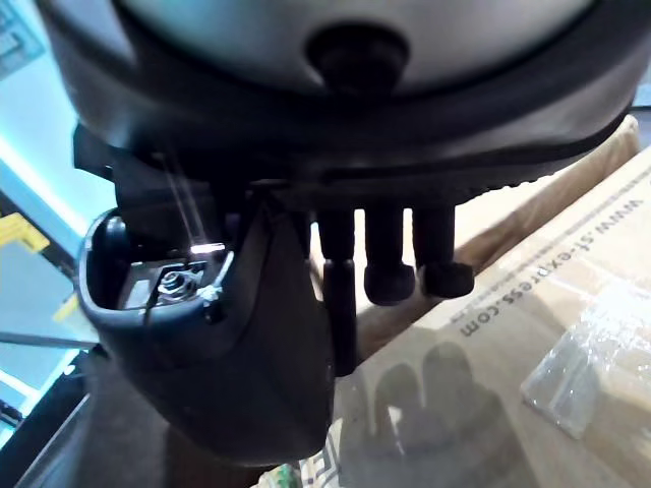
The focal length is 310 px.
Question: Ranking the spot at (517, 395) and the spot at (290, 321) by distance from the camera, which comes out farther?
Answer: The spot at (517, 395)

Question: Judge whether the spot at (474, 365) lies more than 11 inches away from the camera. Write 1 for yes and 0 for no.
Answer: 0

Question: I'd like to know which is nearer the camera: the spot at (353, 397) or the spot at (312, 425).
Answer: The spot at (312, 425)

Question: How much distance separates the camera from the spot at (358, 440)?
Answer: ~4.5 inches

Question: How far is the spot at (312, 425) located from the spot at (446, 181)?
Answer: ~2.5 inches

